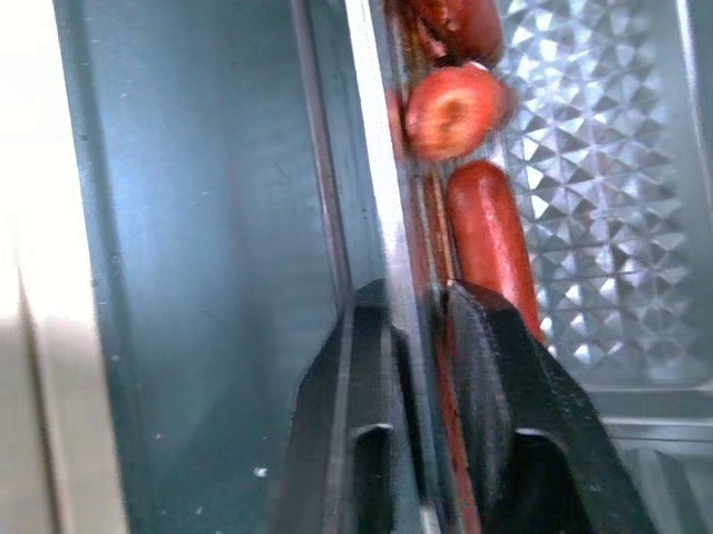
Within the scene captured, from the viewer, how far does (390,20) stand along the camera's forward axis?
95 millimetres

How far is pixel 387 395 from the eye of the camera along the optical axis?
6.2 cm

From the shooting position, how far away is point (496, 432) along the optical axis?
6.2cm

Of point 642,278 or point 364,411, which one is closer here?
point 364,411

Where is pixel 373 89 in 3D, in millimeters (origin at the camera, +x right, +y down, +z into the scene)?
(4, -34, 83)

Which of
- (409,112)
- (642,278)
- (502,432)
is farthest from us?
(642,278)

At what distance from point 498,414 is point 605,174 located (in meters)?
0.17

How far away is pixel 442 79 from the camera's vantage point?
0.306 ft

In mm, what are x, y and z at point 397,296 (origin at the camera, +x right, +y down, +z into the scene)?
(8, 5, 78)

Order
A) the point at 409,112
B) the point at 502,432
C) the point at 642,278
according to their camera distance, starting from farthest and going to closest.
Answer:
the point at 642,278 → the point at 409,112 → the point at 502,432

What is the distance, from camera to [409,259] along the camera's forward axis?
0.254 feet

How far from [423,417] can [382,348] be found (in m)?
0.02

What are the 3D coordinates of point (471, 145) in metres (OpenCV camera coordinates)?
(0.028, -0.028, 0.100)

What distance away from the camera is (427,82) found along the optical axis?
94 mm

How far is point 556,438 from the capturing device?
0.06 metres

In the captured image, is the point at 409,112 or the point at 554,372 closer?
the point at 554,372

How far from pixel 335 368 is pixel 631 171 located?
0.598 feet

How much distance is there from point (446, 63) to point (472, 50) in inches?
0.44

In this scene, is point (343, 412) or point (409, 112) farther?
point (409, 112)

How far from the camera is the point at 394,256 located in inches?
3.09

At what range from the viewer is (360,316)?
80 mm

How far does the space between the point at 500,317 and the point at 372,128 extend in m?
0.04
